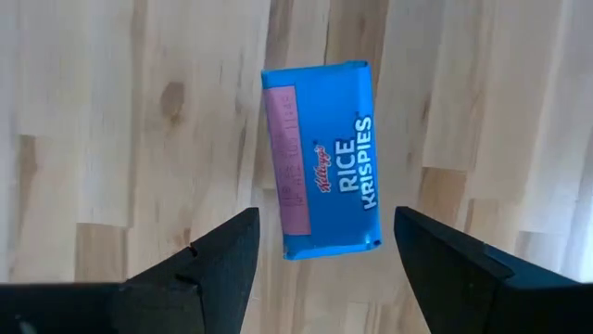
From where the picture was taken, the point at [388, 95] is about 23.3 cm away.
Seen from the camera, the point at [463, 83] lies at a depth of 23.5 cm.
Between the point at [136, 204] and the point at [212, 302], the lens is nearest to the point at [212, 302].
Seen from the camera, the point at [401, 22] lies at a depth of 22.8 cm.
In camera coordinates, the point at [569, 173] has a depth of 24.6 cm.
The point at [64, 169] lies at roughly 22.8 cm from the camera.
